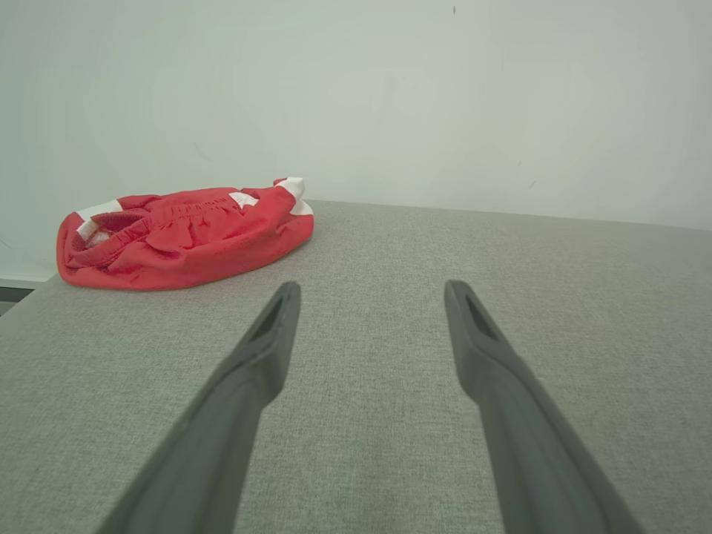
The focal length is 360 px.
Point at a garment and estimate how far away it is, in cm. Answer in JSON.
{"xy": [151, 242], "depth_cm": 30.5}
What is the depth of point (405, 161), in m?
0.62
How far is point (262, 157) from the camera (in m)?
0.62
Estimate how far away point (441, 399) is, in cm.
22.3
